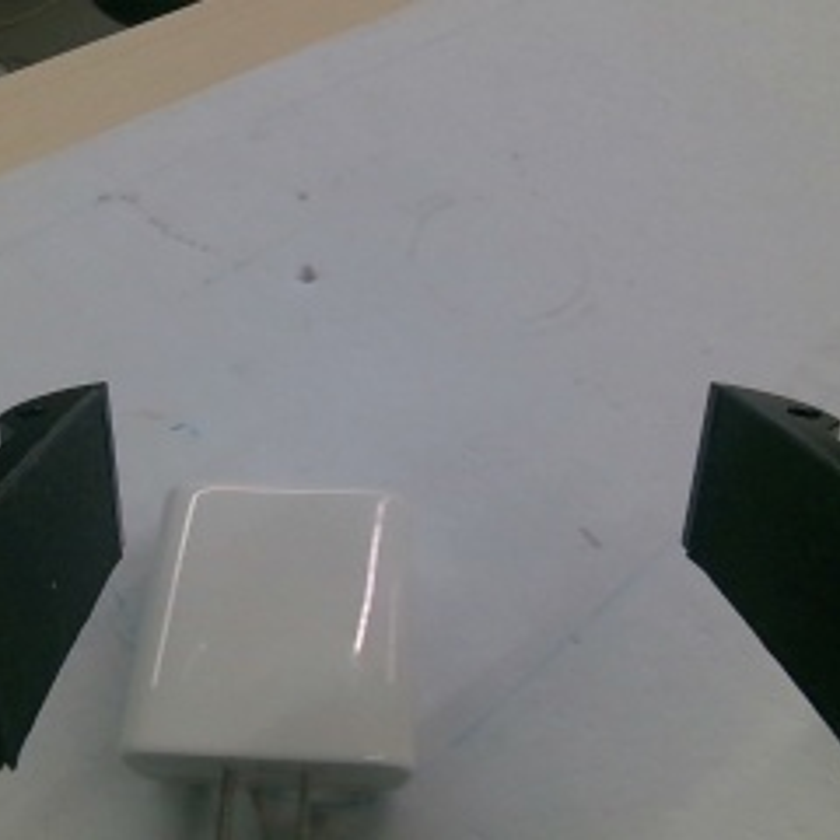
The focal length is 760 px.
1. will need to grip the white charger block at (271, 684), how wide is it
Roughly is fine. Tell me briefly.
Maybe 42 mm.
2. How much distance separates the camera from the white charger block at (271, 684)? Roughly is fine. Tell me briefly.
Estimated at 116 mm.
